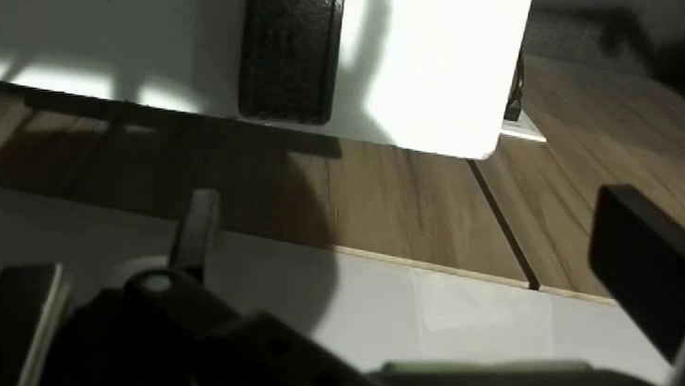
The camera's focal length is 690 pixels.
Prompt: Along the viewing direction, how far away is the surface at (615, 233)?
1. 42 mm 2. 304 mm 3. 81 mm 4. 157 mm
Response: 4

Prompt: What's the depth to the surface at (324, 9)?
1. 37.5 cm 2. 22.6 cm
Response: 1

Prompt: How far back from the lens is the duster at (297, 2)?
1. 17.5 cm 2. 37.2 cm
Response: 2

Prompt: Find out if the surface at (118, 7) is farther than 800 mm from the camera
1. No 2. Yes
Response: 1

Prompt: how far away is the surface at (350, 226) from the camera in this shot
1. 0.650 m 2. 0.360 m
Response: 1

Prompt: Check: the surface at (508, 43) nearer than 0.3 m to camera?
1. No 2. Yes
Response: 1

